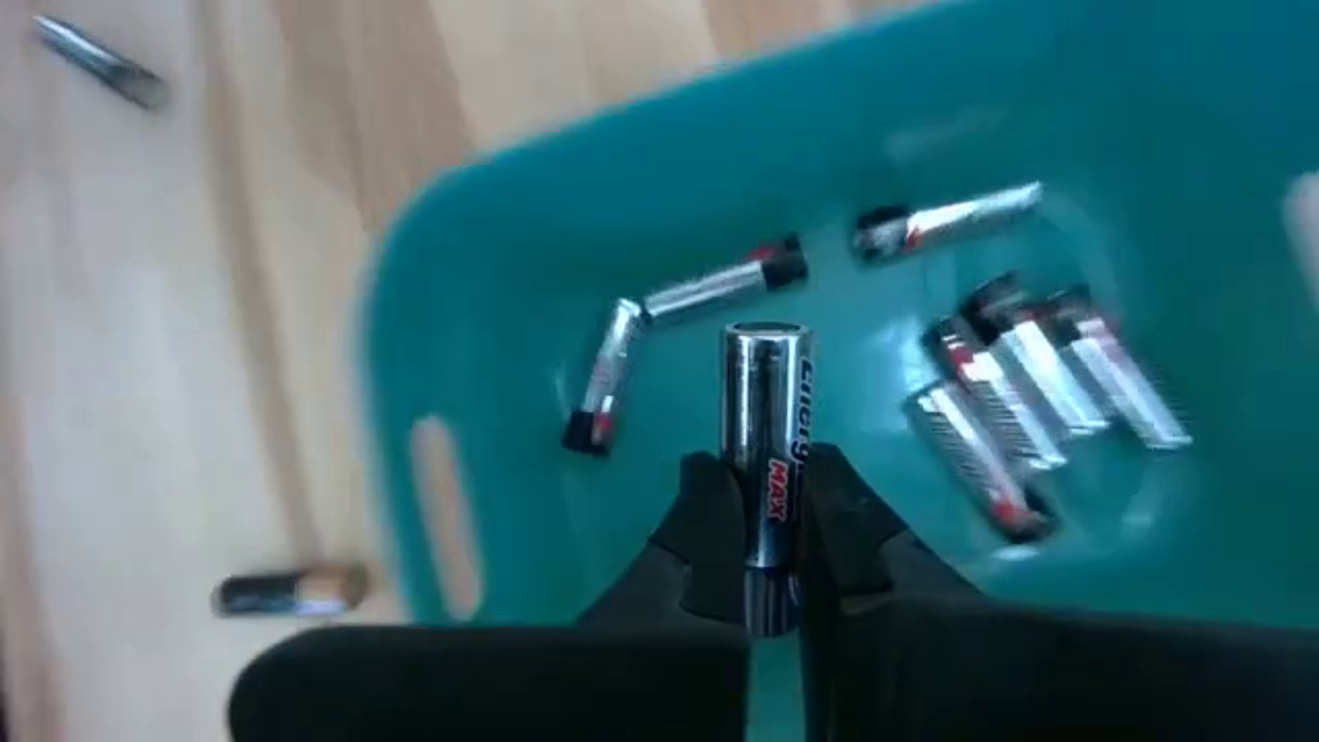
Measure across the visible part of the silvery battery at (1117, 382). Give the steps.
True span ≈ 5.0 cm
Endpoints: (1055, 295), (1164, 447)
Span in pixels = √((1164 − 1055)² + (447 − 295)²) = 187 px
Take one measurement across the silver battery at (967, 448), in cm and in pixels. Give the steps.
True span ≈ 5.1 cm
Endpoints: (926, 389), (1031, 539)
Span in pixels = √((1031 − 926)² + (539 − 389)²) = 183 px
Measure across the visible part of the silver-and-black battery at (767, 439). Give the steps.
True span ≈ 4.4 cm
Endpoints: (767, 322), (767, 635)
Span in pixels = 635 − 322 = 313 px
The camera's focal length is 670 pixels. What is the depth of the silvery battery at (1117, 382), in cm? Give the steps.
Distance from the camera = focal length × true span ÷ span in pixels = 670 × 5.0 ÷ 187 = 17.9 cm
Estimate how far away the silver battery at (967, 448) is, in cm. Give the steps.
Distance from the camera = focal length × true span ÷ span in pixels = 670 × 5.1 ÷ 183 = 18.7 cm
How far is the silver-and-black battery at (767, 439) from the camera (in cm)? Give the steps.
Distance from the camera = focal length × true span ÷ span in pixels = 670 × 4.4 ÷ 313 = 9.4 cm
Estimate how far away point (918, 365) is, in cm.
20.2
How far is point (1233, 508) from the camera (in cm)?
16.7
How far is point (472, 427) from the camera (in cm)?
17.2
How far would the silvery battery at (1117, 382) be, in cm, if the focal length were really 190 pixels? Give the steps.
Distance from the camera = focal length × true span ÷ span in pixels = 190 × 5.0 ÷ 187 = 5.1 cm
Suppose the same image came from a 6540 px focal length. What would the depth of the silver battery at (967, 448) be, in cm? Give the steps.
Distance from the camera = focal length × true span ÷ span in pixels = 6540 × 5.1 ÷ 183 = 182.3 cm
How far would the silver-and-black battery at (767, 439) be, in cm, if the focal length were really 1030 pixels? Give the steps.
Distance from the camera = focal length × true span ÷ span in pixels = 1030 × 4.4 ÷ 313 = 14.5 cm
